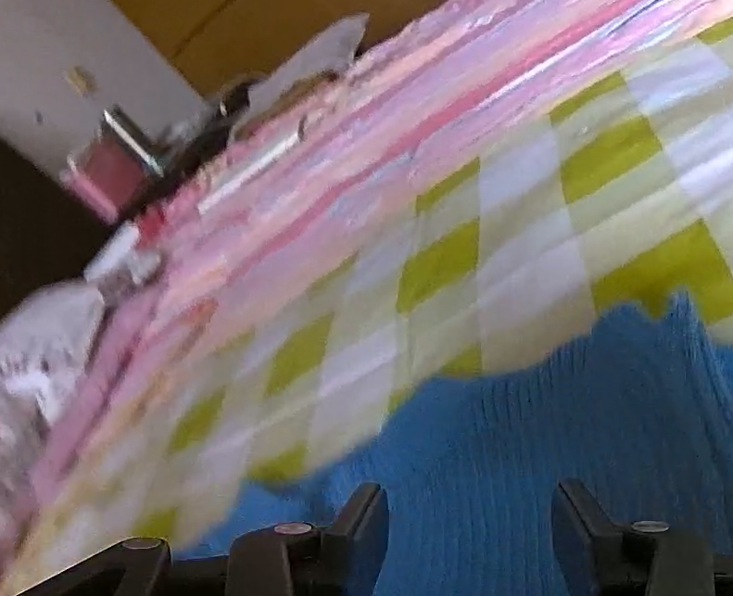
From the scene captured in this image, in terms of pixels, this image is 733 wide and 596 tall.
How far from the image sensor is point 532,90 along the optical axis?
0.49 metres

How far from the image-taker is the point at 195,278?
0.86 meters

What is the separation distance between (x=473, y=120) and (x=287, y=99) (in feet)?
2.91

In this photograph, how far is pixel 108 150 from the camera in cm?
153.8

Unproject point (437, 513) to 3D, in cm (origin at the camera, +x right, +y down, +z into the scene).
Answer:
(2.3, 7.4, 22.9)

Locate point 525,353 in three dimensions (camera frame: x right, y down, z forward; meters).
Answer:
(0.064, 0.022, 0.272)

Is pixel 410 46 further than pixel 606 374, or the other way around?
pixel 410 46

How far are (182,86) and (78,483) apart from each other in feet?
6.29

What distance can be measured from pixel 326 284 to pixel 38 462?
0.45m

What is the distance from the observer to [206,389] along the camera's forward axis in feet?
1.72

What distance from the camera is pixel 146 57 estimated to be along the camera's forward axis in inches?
85.93

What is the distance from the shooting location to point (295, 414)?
384 millimetres

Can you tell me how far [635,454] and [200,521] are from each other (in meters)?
0.28

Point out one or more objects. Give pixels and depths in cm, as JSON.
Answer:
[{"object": "sweater", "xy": [560, 422], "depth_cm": 21.7}]

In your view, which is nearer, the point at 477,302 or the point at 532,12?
the point at 477,302

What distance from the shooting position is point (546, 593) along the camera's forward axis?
0.508ft

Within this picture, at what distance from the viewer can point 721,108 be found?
0.956 ft

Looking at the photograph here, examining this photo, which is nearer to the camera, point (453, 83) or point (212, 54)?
point (453, 83)
